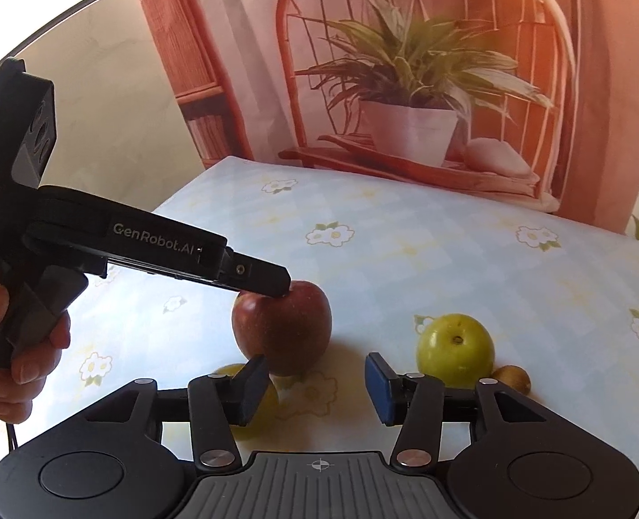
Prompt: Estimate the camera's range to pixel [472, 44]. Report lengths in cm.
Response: 29.0cm.

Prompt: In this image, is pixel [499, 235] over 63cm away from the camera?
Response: Nope.

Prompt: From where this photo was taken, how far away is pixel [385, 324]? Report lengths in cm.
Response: 23.2cm.

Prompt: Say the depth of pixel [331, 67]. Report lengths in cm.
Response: 41.9cm.

